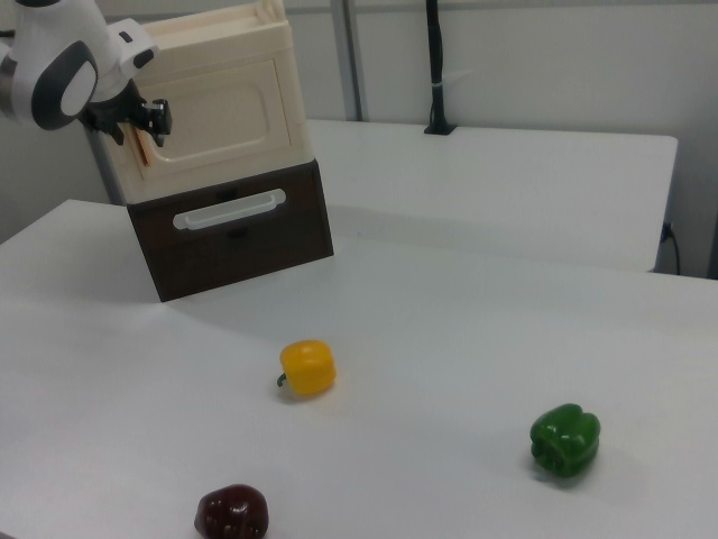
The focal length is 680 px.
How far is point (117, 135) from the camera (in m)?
1.097
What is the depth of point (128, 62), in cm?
92.0
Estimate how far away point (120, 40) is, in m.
0.926
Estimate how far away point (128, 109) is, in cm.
98.6
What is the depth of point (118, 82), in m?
0.924
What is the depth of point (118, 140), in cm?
110.2
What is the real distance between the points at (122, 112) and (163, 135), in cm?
11.6
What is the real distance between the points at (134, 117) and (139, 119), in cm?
1.1
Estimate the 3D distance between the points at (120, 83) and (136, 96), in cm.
6.1
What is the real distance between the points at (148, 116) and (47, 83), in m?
0.272
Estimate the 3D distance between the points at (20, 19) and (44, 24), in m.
0.027
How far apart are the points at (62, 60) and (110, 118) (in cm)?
19.0
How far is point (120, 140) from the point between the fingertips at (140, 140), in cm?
3.1
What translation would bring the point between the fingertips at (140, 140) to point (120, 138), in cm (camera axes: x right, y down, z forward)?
-3.0, -0.2, -0.8
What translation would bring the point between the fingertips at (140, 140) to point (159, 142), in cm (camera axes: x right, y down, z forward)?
3.7, 0.5, -1.9
